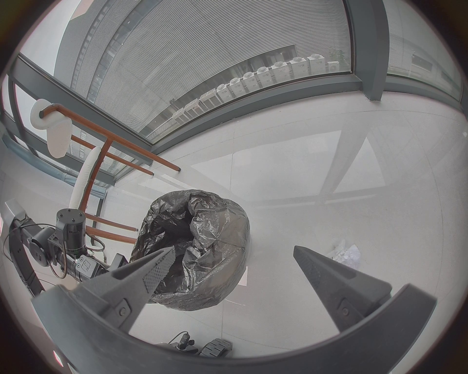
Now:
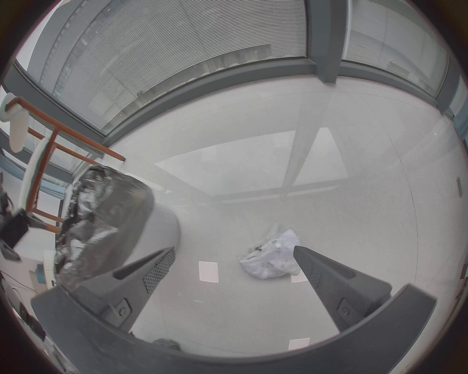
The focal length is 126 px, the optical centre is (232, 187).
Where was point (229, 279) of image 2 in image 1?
[294, 282]
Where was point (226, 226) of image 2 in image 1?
[295, 237]
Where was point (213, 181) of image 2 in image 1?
[281, 197]
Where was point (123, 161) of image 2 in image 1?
[178, 171]
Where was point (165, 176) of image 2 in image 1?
[230, 189]
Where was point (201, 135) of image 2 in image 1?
[263, 152]
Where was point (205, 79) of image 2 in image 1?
[257, 95]
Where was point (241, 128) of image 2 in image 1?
[302, 148]
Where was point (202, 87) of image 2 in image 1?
[256, 103]
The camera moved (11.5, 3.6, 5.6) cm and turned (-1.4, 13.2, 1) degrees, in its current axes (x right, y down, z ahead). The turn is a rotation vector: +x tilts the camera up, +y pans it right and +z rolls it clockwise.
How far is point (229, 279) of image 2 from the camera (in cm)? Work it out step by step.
In image 1: (294, 282)
Lens distortion: too large to triangulate
Depth by eye ≈ 25.9 cm
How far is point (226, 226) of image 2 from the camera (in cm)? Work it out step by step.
In image 1: (295, 237)
Lens distortion: too large to triangulate
Depth by eye ≈ 30.1 cm
